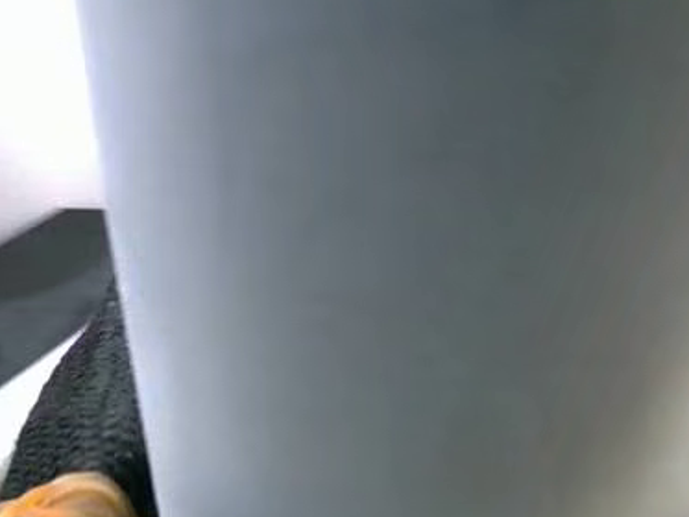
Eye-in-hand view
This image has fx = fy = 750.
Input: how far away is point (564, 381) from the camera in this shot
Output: Approx. 5.3 cm
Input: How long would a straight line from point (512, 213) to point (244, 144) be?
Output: Approx. 1.7 cm
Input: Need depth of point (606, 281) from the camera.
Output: Approx. 4.9 cm
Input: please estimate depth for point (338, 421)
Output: Approx. 5.5 cm
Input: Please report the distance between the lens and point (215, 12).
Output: Approx. 4.3 cm
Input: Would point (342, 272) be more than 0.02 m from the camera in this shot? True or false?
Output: True
